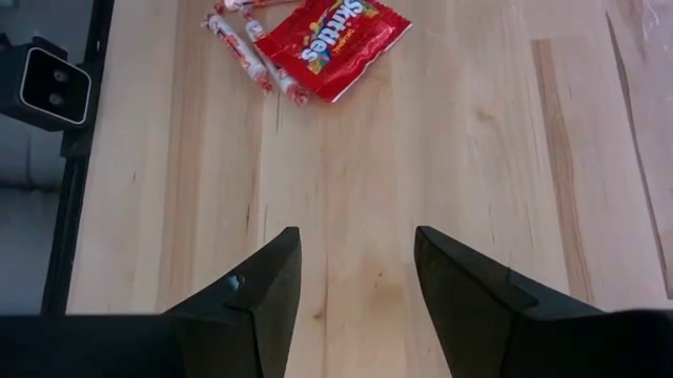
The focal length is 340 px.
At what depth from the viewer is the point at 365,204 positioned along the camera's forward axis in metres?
0.21

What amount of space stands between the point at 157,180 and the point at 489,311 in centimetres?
23.7

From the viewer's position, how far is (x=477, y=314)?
0.235 ft

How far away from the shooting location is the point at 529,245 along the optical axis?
187 millimetres

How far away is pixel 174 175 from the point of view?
0.789 feet

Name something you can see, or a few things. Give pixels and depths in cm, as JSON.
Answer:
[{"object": "packet", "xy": [331, 30], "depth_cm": 23.0}]

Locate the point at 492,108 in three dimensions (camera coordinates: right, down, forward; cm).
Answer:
(9.6, -4.8, 20.7)

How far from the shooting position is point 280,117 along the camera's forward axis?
0.23 meters

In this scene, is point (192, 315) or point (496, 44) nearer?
point (192, 315)

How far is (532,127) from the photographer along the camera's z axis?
0.656 feet

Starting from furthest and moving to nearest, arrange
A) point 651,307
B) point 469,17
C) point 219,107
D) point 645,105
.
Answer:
point 219,107, point 469,17, point 645,105, point 651,307

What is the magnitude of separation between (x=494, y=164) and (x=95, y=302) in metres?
0.28

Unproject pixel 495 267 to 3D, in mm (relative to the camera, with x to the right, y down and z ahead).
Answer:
(36, 18, 77)

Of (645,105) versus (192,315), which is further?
(645,105)

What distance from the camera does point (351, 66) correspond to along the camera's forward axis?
22.3 cm

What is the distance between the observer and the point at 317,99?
23.1 cm

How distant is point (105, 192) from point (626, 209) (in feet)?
1.09

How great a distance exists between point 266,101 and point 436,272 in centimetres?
18.6
